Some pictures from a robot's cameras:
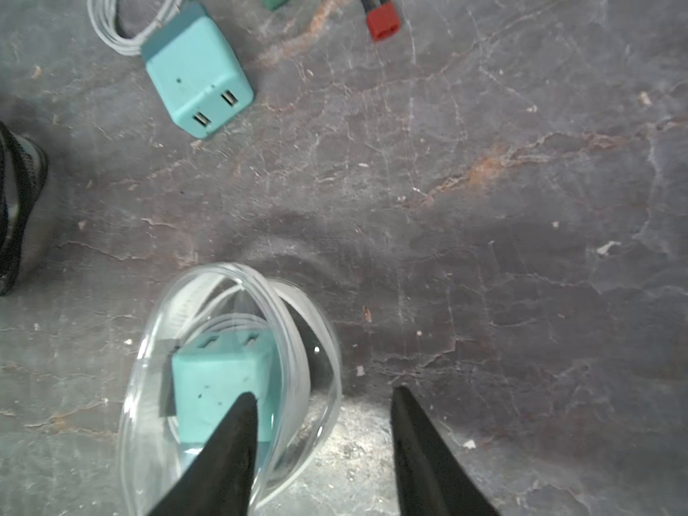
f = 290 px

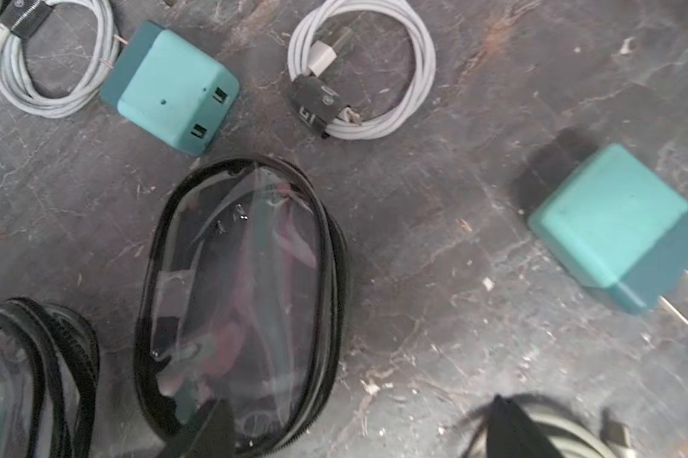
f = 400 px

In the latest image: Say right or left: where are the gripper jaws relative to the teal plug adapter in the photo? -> left
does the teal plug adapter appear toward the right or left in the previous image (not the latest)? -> left
